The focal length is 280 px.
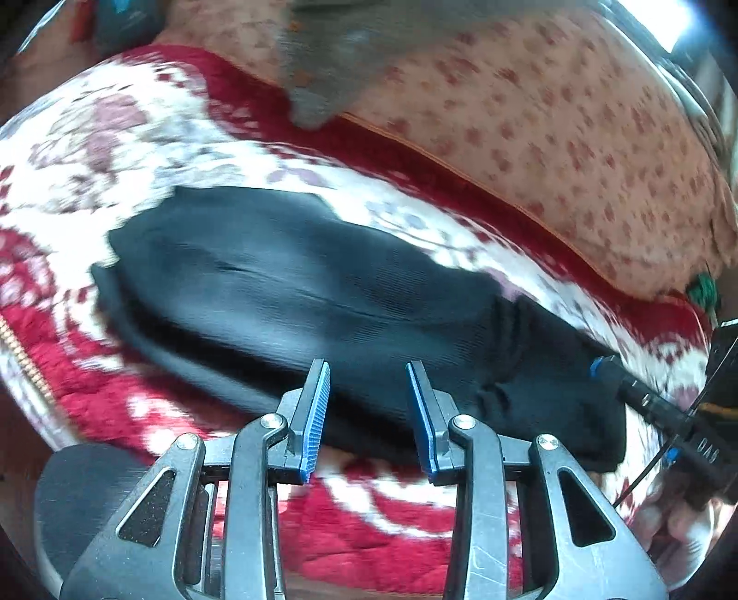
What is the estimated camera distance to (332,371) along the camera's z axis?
0.439ft

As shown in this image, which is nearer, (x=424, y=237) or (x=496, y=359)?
(x=496, y=359)

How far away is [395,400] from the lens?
0.135 meters

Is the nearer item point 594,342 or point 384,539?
point 384,539

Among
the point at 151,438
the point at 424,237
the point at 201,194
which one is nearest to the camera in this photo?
the point at 151,438

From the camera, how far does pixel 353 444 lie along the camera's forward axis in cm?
13.6

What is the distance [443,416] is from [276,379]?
0.081 meters

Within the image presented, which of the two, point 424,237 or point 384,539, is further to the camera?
point 424,237

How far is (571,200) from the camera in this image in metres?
0.372

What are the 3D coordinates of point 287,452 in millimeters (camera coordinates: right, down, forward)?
(-22, 41, 68)

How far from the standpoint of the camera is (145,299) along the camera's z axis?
121mm

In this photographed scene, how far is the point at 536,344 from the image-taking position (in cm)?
17.2

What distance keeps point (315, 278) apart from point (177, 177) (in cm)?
24.1

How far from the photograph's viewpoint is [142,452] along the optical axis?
0.362 ft

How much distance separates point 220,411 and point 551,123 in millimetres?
561

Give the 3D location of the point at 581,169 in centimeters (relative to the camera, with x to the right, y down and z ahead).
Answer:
(37.8, -23.2, 34.9)

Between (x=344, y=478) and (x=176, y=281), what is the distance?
145mm

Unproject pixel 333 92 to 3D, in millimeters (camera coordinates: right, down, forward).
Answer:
(-47, -304, 327)

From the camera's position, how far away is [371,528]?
0.127 metres

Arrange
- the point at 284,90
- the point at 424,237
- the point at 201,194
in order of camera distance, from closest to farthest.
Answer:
the point at 201,194 → the point at 424,237 → the point at 284,90

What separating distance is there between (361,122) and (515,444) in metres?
0.433

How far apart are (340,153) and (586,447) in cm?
43.8

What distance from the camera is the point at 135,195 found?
0.213 metres
